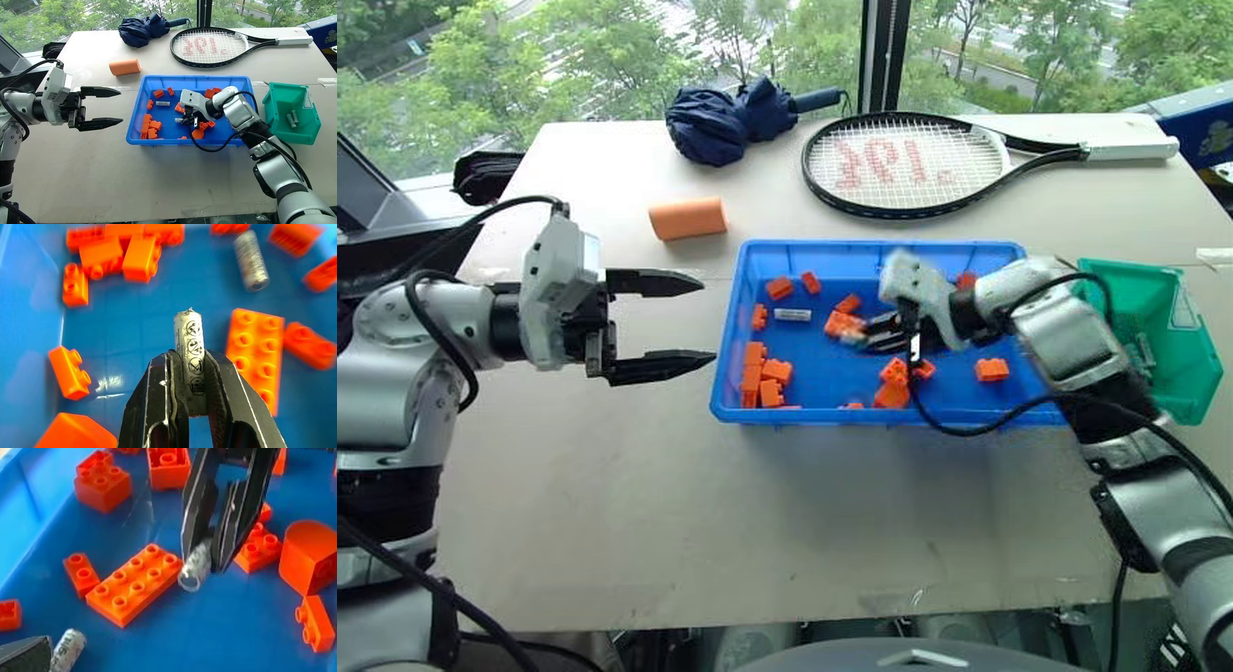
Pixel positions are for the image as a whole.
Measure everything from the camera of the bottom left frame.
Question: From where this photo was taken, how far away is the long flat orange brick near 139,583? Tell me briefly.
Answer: The long flat orange brick near 139,583 has a depth from the camera of 0.273 metres.

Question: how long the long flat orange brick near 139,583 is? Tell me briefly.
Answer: A ruler laid along the long flat orange brick near 139,583 would read about 0.057 metres.

